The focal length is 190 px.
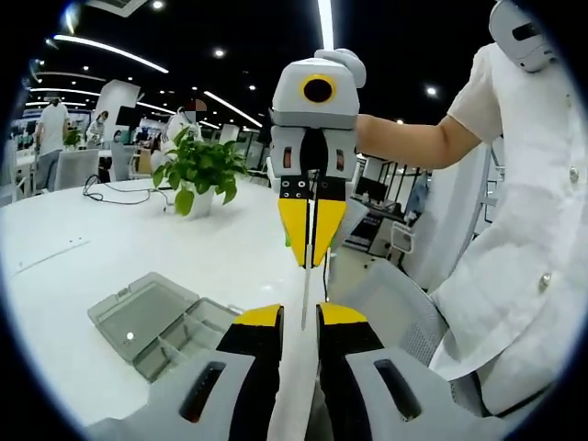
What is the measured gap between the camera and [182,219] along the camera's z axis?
586 mm

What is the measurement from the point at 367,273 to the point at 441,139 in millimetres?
291

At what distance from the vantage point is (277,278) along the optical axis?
438 mm

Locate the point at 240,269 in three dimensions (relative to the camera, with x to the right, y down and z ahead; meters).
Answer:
(-0.135, 0.116, 0.426)

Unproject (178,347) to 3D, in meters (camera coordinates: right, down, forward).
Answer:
(-0.159, 0.171, 0.178)

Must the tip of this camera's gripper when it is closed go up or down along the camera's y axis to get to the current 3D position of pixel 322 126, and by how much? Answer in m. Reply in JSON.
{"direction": "up", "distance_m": 0.145}

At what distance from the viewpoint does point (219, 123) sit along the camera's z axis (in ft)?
15.136

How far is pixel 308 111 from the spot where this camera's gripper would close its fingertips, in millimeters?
156

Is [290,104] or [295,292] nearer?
[290,104]

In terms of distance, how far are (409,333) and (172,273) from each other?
0.422 metres

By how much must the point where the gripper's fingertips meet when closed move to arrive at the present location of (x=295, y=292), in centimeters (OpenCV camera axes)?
(-1.0, 10.1, 28.7)

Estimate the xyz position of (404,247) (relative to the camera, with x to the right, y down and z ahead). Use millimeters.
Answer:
(1383, 365, 2236)

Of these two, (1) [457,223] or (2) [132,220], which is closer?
(2) [132,220]

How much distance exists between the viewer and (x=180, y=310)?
221 millimetres

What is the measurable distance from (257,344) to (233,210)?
82.9cm

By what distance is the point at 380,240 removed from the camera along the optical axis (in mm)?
2888

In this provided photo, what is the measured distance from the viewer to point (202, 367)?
46 millimetres

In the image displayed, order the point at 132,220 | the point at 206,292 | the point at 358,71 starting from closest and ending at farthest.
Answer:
the point at 358,71 < the point at 206,292 < the point at 132,220

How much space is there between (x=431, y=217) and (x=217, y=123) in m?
5.423

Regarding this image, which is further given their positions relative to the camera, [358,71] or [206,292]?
[206,292]

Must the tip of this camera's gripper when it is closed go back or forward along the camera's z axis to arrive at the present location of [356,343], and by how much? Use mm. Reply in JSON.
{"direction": "back", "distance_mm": 49}

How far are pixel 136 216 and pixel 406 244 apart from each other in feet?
8.766

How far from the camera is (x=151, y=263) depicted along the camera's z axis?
320 millimetres

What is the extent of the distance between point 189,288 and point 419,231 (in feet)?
9.127

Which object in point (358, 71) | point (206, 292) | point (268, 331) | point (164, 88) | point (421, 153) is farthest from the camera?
point (164, 88)

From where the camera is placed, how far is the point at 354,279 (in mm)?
2029

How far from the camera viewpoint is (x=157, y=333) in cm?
16.4
